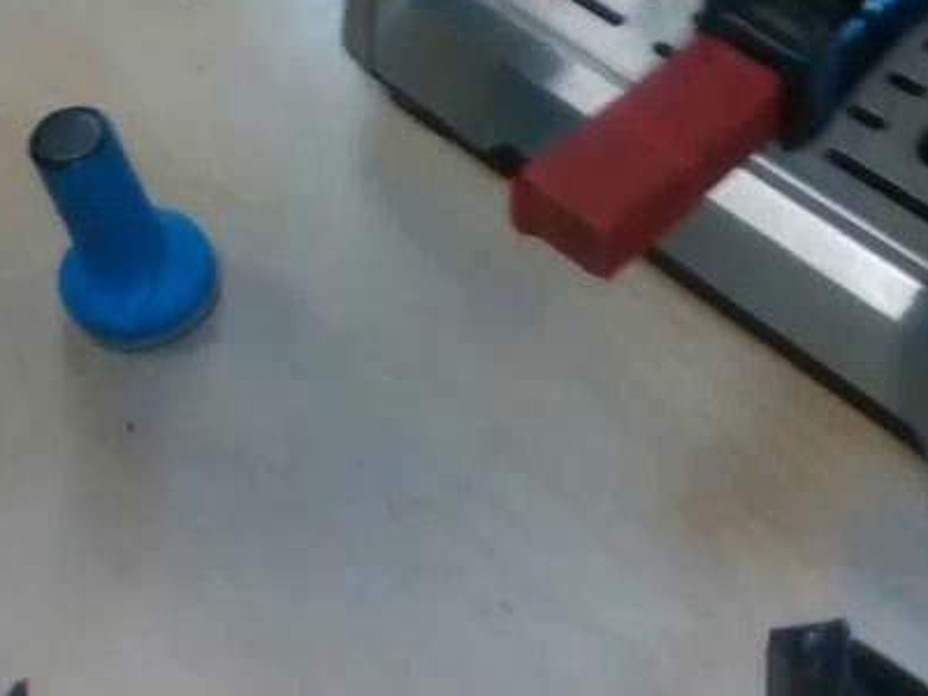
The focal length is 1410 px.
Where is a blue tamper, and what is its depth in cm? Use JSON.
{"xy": [138, 277], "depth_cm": 43.5}
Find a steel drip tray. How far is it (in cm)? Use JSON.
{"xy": [910, 249], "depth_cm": 35.3}
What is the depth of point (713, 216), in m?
0.379
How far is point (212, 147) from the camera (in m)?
0.489
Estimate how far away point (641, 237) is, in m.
0.248
